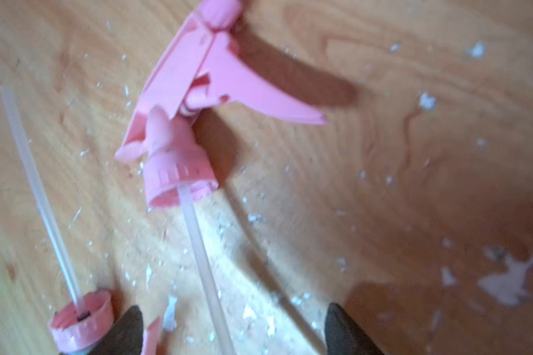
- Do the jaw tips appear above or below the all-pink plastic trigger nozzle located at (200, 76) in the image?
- Below.
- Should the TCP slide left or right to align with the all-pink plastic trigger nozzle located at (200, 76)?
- Left.
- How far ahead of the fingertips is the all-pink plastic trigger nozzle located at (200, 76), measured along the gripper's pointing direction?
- 4.6 centimetres.
